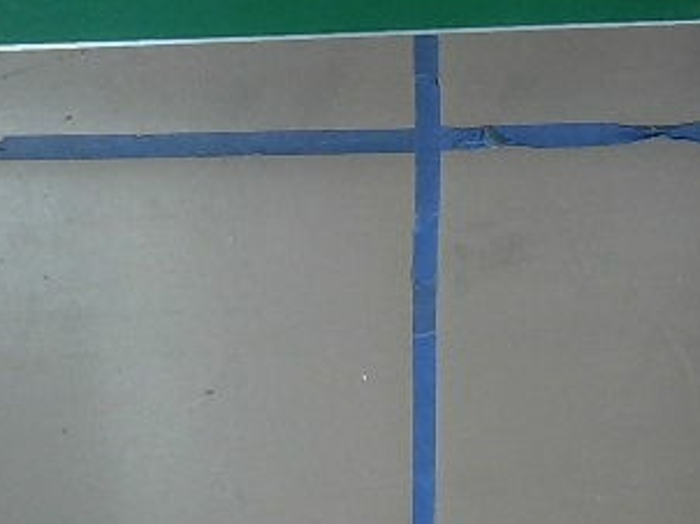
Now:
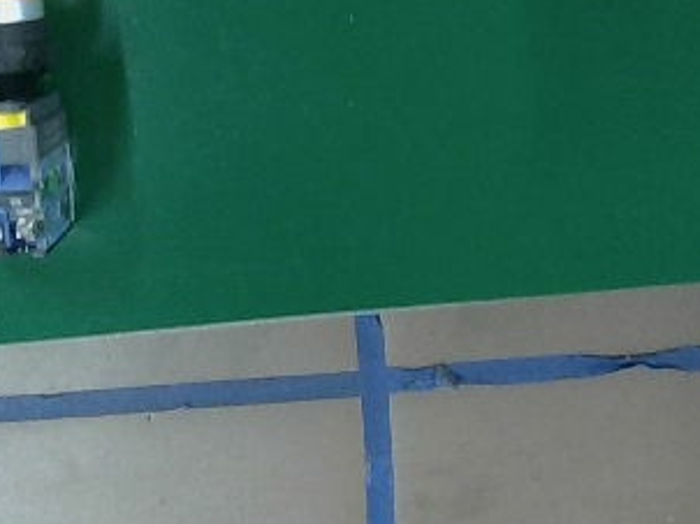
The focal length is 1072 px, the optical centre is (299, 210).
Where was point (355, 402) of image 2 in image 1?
[410, 157]
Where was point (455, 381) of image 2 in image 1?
[500, 142]
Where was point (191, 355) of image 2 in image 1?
[268, 106]
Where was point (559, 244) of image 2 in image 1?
out of view
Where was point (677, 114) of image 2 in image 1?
out of view
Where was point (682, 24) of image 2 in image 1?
out of view
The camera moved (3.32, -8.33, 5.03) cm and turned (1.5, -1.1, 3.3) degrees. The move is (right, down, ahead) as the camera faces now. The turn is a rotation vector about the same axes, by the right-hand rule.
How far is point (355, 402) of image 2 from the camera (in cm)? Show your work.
In image 1: (410, 157)
Lens distortion: small
Corrected for the turn = (410, 157) rotated by (-1.5, 1.1, -3.3) degrees = (428, 178)
Shift in y = 178 − 402 = -224 px
Pixels from centre = 178 − 210 = -32 px
Depth = (focal length × move down − pixels from centre × move ahead) ÷ shift = (1072 × (-8.33) − (-32) × 5.03) ÷ (-224) = (-8929.76 − (-160.96)) ÷ (-224) = -8768.8 ÷ (-224) = 39.1 cm
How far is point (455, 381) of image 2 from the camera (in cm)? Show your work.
In image 1: (500, 142)
Lens distortion: small
Corrected for the turn = (500, 142) rotated by (-1.5, 1.1, -3.3) degrees = (518, 158)
Shift in y = 158 − 381 = -223 px
Pixels from centre = 158 − 210 = -52 px
Depth = (focal length × move down − pixels from centre × move ahead) ÷ shift = (1072 × (-8.33) − (-52) × 5.03) ÷ (-223) = (-8929.76 − (-261.56)) ÷ (-223) = -8668.2 ÷ (-223) = 38.9 cm
